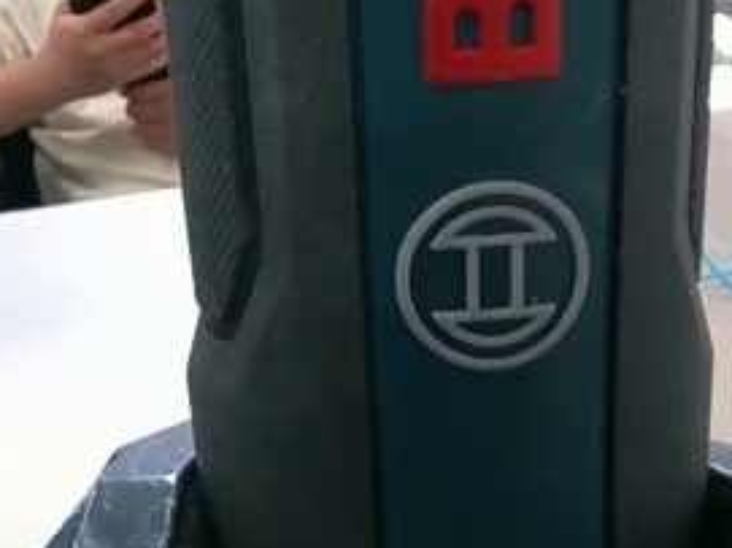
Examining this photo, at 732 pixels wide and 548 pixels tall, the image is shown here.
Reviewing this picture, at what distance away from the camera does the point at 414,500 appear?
0.066 m

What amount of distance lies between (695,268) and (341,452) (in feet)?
0.083

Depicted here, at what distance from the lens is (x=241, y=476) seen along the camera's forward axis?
0.070 m

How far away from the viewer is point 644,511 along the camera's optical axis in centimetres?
6.9

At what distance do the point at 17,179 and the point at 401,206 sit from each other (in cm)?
109.7

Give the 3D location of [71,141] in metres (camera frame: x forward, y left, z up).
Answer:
(1.072, 0.296, 0.132)

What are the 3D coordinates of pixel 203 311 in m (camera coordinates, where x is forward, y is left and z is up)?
(0.071, 0.011, -0.003)

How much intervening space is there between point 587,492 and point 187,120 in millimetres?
35

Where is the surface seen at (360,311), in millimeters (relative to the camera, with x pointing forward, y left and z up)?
(63, 0, -2)

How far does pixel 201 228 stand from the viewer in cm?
6.9

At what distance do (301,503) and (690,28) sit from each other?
0.038m

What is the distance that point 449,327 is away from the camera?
6.3 centimetres

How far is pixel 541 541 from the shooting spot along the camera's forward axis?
6.7 cm

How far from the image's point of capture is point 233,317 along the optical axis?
0.067 m

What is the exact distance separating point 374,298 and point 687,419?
0.023m

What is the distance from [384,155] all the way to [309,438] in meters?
0.019

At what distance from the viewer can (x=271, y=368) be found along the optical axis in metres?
0.066

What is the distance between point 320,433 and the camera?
6.6 cm
